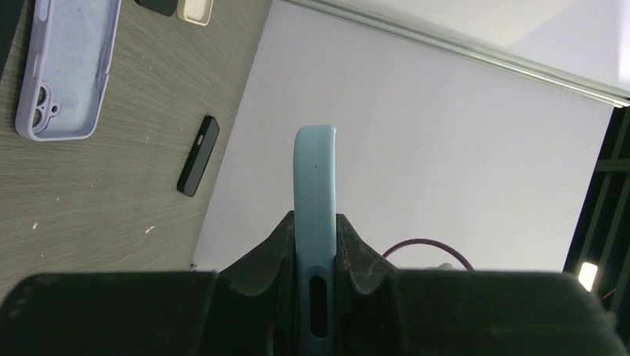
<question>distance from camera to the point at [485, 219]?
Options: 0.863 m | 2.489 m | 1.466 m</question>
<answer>0.863 m</answer>
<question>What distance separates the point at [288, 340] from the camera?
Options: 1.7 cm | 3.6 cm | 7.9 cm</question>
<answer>7.9 cm</answer>
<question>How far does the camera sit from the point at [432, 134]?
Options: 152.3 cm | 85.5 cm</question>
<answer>85.5 cm</answer>
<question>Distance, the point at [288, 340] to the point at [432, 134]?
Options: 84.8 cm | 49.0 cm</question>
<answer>84.8 cm</answer>
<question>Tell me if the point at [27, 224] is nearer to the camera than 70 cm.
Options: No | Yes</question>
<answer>Yes</answer>
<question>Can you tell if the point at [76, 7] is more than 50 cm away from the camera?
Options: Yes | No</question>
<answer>No</answer>
